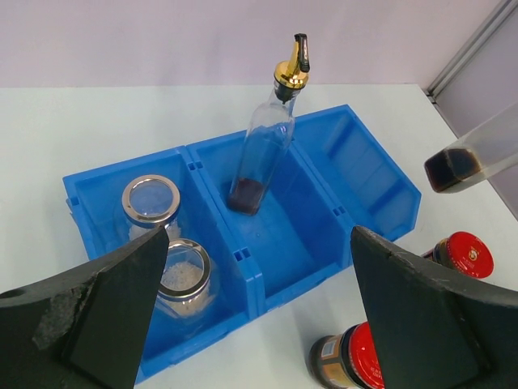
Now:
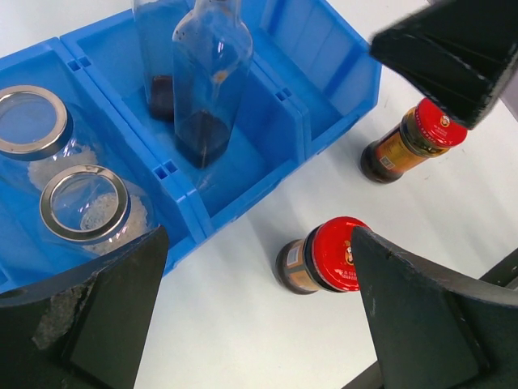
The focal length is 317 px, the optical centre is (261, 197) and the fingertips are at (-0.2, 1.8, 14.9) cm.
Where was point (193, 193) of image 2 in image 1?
[259, 276]
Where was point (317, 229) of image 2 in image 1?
[355, 327]
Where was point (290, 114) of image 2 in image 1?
[341, 226]
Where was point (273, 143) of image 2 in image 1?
[323, 247]
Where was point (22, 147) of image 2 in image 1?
[145, 218]
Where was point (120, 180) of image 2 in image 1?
[208, 256]
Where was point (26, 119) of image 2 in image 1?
[153, 198]
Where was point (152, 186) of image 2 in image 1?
[226, 266]
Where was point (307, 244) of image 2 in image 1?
[344, 338]
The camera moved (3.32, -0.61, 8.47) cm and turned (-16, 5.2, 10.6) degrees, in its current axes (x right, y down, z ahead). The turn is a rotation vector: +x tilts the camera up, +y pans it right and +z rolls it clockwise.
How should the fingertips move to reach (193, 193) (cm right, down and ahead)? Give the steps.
In image 1: (259, 276)
Lens distortion: small
With the camera's turn undone = (259, 276) rotated by (16, -5.2, -10.6) degrees = (237, 188)
Shift in x = 237 - 193 = 44 px
Pixels from centre = 237 - 261 = -24 px
Depth = (focal length * move right - pixels from centre * move ahead) / shift = (317 * 3.32 - (-24) * 8.47) / 44 = (1052.44 - (-203.28)) / 44 = 1255.72 / 44 = 28.5 cm
Right of the camera = (x - centre x) * depth / focal length = (193 - 261) * 28.5 / 317 = -6.1 cm
Down from the camera = (y - centre y) * depth / focal length = (193 - 197) * 28.5 / 317 = -0.4 cm
Offset = (right, down, depth) - fingertips = (-6.1, -0.4, 28.5) - (-0.2, 1.8, 14.9) = (-5.9, -2.2, 13.6) cm
Between the fingers? no
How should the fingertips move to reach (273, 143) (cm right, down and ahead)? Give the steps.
In image 1: (323, 247)
Lens distortion: small
With the camera's turn undone = (323, 247) rotated by (16, -5.2, -10.6) degrees = (293, 149)
Shift in x = 293 - 273 = 20 px
Pixels from centre = 293 - 261 = 32 px
Depth = (focal length * move right - pixels from centre * move ahead) / shift = (317 * 3.32 - 32 * 8.47) / 20 = (1052.44 - 271.04) / 20 = 781.4 / 20 = 39.1 cm
Right of the camera = (x - centre x) * depth / focal length = (273 - 261) * 39.1 / 317 = 1.5 cm
Down from the camera = (y - centre y) * depth / focal length = (143 - 197) * 39.1 / 317 = -6.7 cm
Offset = (right, down, depth) - fingertips = (1.5, -6.7, 39.1) - (-0.2, 1.8, 14.9) = (1.7, -8.5, 24.2) cm
Between the fingers? no
